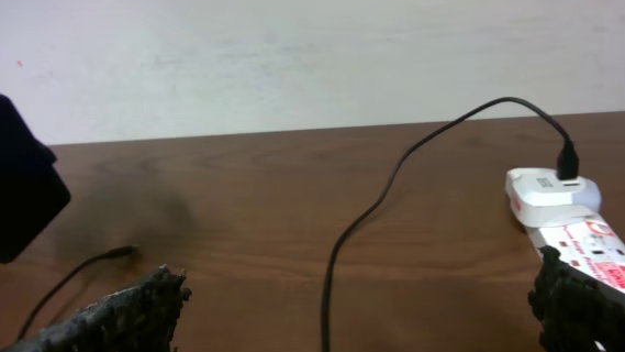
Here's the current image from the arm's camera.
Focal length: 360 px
- Distance of the white adapter seen at column 553, row 202 from the gripper fingertips?
- approx 28.4 centimeters
